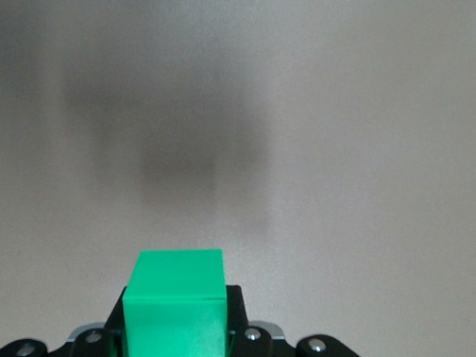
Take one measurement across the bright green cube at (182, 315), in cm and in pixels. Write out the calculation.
True size ≈ 3.4 cm
Opposite edges: (125, 317), (226, 314)
Size in pixels = √((226 - 125)² + (317 - 314)²) = 101 px
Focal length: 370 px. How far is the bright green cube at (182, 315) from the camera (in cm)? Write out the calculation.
Distance = focal length · true size / size in pixels = 370 · 3.4 / 101 = 12.5 cm
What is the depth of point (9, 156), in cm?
25.9
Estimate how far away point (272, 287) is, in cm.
25.9
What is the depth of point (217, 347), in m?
0.123
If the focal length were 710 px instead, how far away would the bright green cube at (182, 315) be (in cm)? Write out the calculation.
Distance = focal length · true size / size in pixels = 710 · 3.4 / 101 = 23.9 cm
